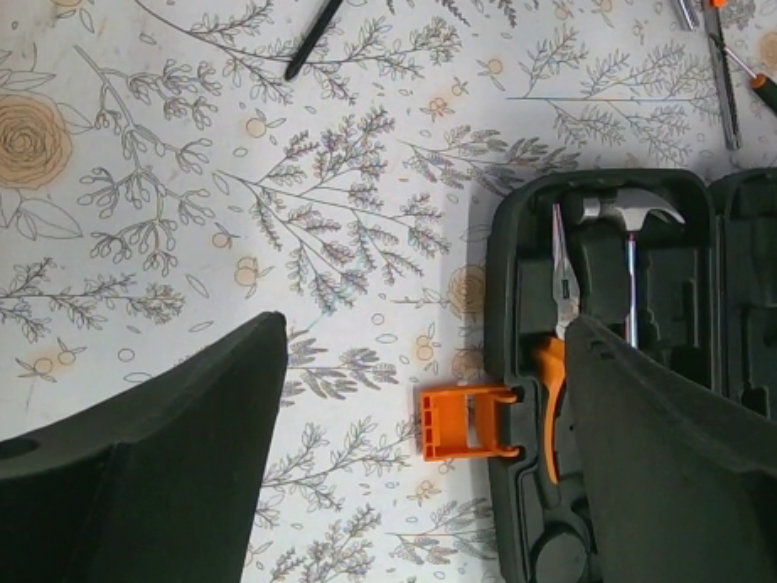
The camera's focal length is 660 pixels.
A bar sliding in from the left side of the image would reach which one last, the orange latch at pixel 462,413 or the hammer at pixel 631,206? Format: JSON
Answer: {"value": "the hammer"}
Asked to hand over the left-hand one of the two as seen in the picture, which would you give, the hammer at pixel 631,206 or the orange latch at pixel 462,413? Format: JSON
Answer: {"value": "the orange latch"}
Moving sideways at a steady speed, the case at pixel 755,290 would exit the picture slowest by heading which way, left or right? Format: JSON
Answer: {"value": "left"}
